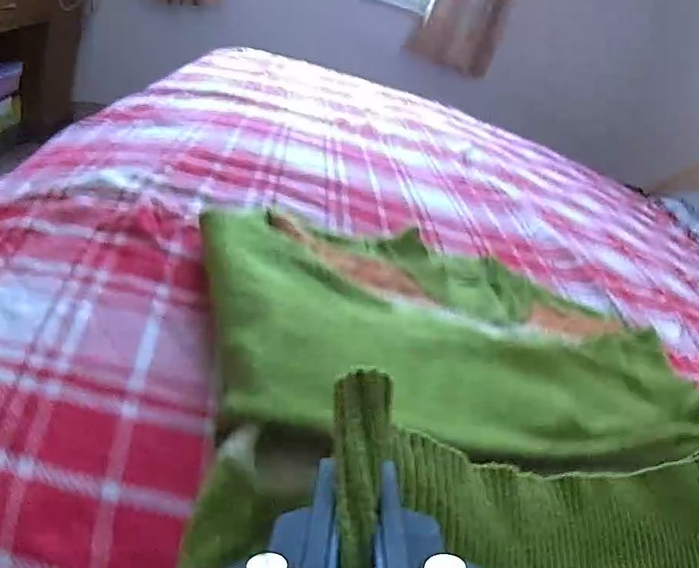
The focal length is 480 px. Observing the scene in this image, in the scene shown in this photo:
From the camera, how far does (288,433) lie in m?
0.182

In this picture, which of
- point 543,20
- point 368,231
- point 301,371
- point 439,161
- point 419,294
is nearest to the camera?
point 301,371

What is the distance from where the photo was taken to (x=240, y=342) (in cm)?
20.8

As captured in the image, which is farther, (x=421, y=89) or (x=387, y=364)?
(x=421, y=89)

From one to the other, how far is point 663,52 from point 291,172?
2.530 meters

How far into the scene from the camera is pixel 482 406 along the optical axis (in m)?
0.240

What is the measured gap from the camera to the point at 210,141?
46.8 centimetres

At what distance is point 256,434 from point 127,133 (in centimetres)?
40.9

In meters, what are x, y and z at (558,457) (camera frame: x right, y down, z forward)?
(0.112, 0.089, 0.223)

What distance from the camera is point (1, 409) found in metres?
0.158

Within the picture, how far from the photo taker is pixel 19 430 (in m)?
0.155

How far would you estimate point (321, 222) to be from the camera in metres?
0.393

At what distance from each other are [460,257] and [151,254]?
0.901 ft

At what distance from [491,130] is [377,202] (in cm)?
94.6

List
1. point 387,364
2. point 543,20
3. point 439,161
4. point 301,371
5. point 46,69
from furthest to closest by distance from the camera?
1. point 543,20
2. point 46,69
3. point 439,161
4. point 387,364
5. point 301,371

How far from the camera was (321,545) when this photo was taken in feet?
0.253

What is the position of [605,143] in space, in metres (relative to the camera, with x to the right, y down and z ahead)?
(1.345, -0.796, 2.204)

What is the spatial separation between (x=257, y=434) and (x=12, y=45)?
6.825ft

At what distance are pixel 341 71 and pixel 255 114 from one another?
161.9 centimetres

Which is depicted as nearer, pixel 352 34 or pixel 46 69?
pixel 46 69

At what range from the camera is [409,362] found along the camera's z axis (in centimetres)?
24.9

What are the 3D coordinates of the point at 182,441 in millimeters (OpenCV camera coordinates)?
(-71, 64, 182)

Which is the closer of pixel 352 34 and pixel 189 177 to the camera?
pixel 189 177
